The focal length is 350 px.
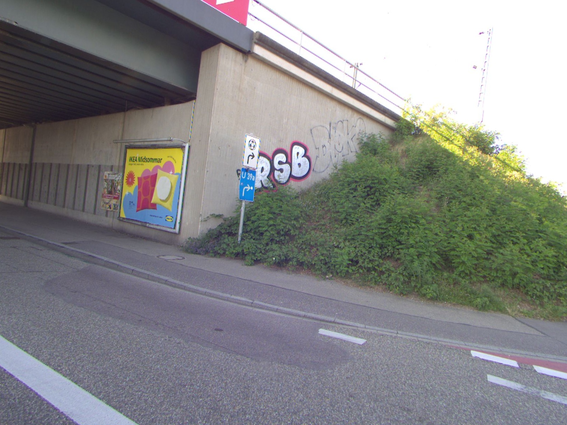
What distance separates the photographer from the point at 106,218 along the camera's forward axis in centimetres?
1427

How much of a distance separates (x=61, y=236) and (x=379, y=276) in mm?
9337

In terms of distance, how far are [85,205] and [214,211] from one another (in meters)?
7.93

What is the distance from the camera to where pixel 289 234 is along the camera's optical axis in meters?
10.3

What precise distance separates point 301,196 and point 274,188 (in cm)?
162

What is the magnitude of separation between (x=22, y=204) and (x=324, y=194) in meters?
18.1

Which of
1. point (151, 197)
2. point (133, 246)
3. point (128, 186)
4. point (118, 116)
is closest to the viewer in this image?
point (133, 246)

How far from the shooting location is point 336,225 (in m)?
10.5

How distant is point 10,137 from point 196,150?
18.7 metres

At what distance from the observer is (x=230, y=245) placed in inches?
385

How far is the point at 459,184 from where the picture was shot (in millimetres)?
10369

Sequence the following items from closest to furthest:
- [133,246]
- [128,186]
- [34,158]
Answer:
[133,246] → [128,186] → [34,158]

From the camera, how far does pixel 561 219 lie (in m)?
9.94

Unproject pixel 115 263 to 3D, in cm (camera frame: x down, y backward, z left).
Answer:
(110, -788, 374)

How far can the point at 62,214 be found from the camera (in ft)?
55.5

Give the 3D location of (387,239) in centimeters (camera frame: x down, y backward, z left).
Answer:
(68, -907, -273)

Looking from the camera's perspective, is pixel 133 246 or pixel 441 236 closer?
pixel 441 236

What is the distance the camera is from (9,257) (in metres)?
7.73

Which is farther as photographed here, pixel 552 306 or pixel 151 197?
pixel 151 197

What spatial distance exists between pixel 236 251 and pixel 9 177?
67.2 ft

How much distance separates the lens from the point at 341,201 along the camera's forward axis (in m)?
10.4

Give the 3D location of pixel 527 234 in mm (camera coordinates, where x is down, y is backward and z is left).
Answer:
(571, -9254, -6609)

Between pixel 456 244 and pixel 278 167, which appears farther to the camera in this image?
pixel 278 167
